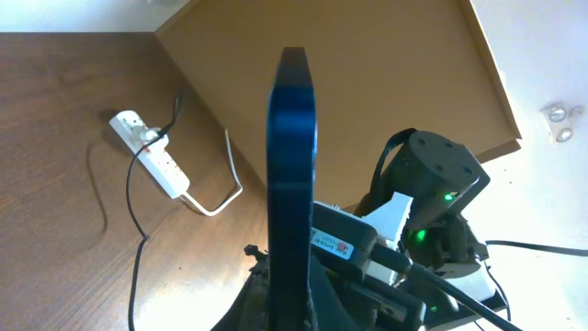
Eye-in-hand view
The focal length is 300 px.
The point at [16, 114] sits 44.9 centimeters from the camera.
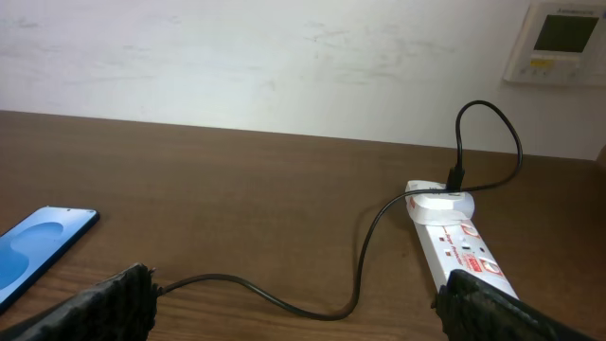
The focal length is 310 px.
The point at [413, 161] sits 55.8 centimeters from the camera.
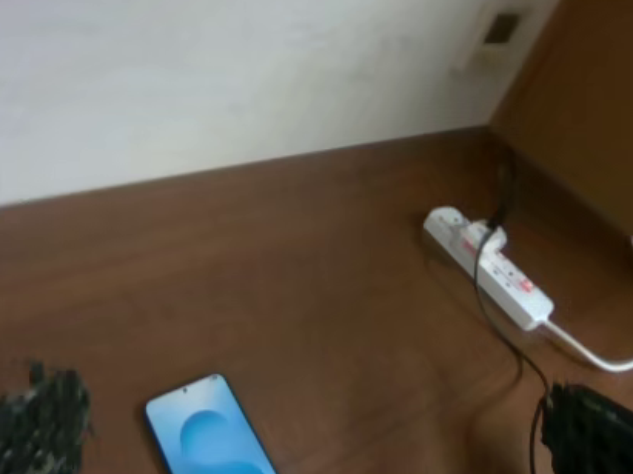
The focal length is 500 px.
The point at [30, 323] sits 44.9 centimeters from the camera.
